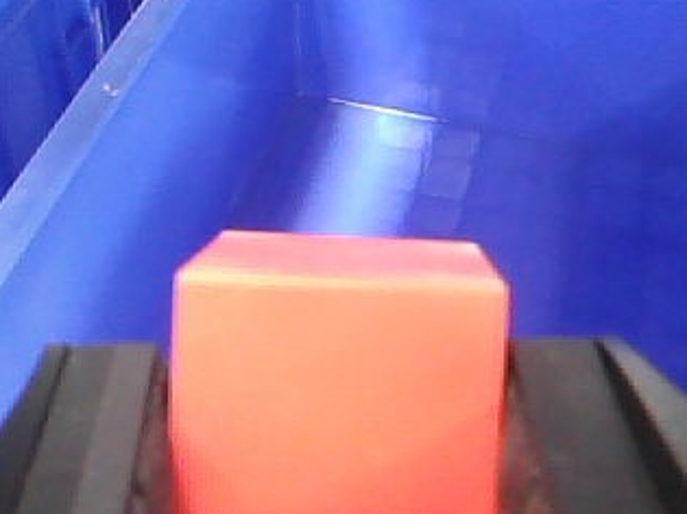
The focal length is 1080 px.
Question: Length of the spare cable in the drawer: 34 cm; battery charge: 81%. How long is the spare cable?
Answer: 34 cm

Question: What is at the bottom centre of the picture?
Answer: It is an orange-red block with a flat front face.

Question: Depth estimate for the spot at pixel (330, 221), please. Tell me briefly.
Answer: 56.3 centimetres from the camera.

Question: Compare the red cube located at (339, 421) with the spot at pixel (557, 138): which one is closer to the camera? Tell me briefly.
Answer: Going with the red cube located at (339, 421).

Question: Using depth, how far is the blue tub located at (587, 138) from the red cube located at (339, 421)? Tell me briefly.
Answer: It's about 50.2 centimetres.

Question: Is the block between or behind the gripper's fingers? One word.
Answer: Between

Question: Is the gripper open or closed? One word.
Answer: Open

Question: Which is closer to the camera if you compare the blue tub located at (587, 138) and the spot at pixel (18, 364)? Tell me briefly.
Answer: The spot at pixel (18, 364) is the nearer one.

